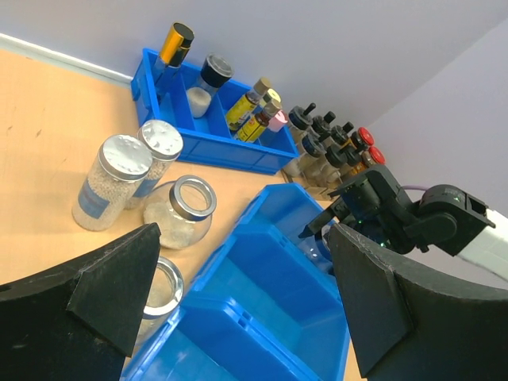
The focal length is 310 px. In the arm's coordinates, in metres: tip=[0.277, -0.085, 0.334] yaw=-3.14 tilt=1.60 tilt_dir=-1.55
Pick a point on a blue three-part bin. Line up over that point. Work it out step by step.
Blue three-part bin: at (259, 339)
Going straight down, the gripper lands at: (84, 363)
Error right in the image: about 0.169 m
Error up in the image: about 0.030 m
Image right, in the arm's axes = (cos(yaw), sin(yaw)) = (cos(-3.14), sin(-3.14)) = (-1.000, -0.002)
Image up, in the arm's axes = (-sin(yaw), cos(yaw)) = (0.002, -1.000)
Move = error right * image right + error up * image up = 0.169 * (-1.000, -0.002) + 0.030 * (0.002, -1.000) = (-0.169, -0.030) m
Target = tip + move = (0.277, -0.085) + (-0.169, -0.030) = (0.108, -0.115) m
Distance to move = sqrt((-0.169)^2 + (-0.030)^2) = 0.172 m
Lined up already (within 0.02 m)? 0.172 >= 0.02, so no
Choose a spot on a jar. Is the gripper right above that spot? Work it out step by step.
Jar: at (122, 163)
Going straight down, the gripper lands at: (84, 363)
Error right in the image: about -0.051 m (measured parallel to the ground, though from here the point appears right of the landing spot)
Error up in the image: about 0.166 m
Image right, in the arm's axes = (cos(yaw), sin(yaw)) = (cos(-3.14), sin(-3.14)) = (-1.000, -0.002)
Image up, in the arm's axes = (-sin(yaw), cos(yaw)) = (0.002, -1.000)
Move = error right * image right + error up * image up = -0.051 * (-1.000, -0.002) + 0.166 * (0.002, -1.000) = (0.051, -0.166) m
Target = tip + move = (0.277, -0.085) + (0.051, -0.166) = (0.328, -0.251) m
Distance to move = sqrt(0.051^2 + (-0.166)^2) = 0.174 m
Lined up (within 0.02 m)? 0.174 >= 0.02, so no
